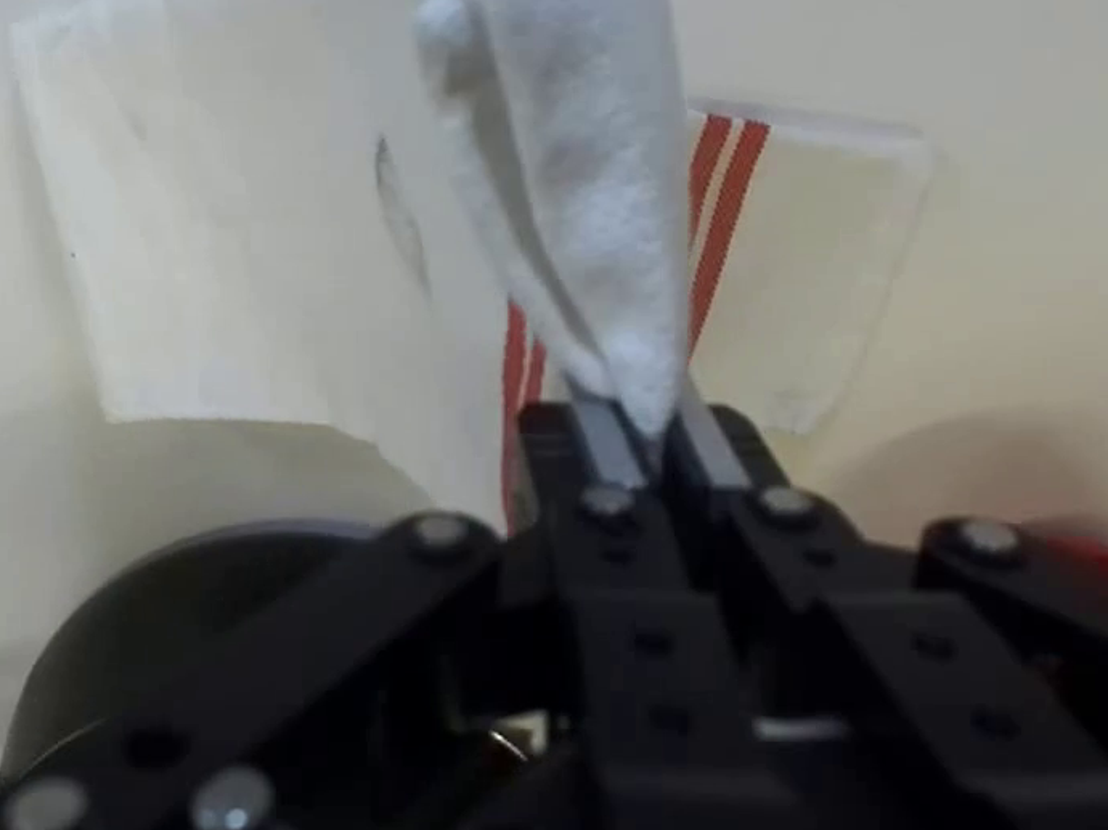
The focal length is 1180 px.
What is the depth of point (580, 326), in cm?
16.9
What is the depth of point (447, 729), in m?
0.123
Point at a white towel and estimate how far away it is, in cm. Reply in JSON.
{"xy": [543, 26], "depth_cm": 15.5}
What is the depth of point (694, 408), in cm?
15.5
